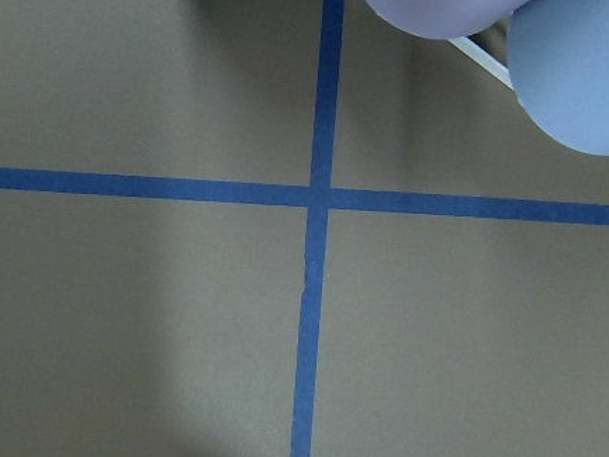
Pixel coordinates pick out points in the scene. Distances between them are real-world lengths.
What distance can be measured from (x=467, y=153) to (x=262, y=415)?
0.529 feet

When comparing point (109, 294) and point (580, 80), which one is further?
point (109, 294)

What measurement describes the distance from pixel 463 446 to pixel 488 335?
5.8 centimetres

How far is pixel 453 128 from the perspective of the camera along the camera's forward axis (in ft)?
1.023

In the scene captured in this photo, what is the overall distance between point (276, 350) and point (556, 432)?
146 millimetres

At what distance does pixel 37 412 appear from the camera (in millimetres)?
312

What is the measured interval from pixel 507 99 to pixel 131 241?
191mm

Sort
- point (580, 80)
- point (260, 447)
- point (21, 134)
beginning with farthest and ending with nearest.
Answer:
point (260, 447) → point (21, 134) → point (580, 80)

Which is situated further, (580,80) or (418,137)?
(418,137)

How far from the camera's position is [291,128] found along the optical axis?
307 millimetres

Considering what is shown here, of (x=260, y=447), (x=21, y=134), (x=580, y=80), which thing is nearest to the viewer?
(x=580, y=80)

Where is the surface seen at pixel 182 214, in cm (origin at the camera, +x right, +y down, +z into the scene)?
(-5.8, -0.7, 30.7)

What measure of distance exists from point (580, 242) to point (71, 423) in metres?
0.263

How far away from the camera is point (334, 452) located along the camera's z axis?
324mm

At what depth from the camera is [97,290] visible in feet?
1.011

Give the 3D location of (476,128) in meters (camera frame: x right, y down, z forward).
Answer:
(0.081, -0.047, 0.312)

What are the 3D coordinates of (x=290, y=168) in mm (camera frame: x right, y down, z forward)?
(-7, -29, 309)

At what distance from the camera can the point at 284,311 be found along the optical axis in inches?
12.41

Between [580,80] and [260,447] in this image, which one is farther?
[260,447]

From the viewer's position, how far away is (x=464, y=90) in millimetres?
310

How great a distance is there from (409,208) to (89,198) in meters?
0.153

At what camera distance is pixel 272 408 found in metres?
0.320

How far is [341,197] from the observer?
31.2cm
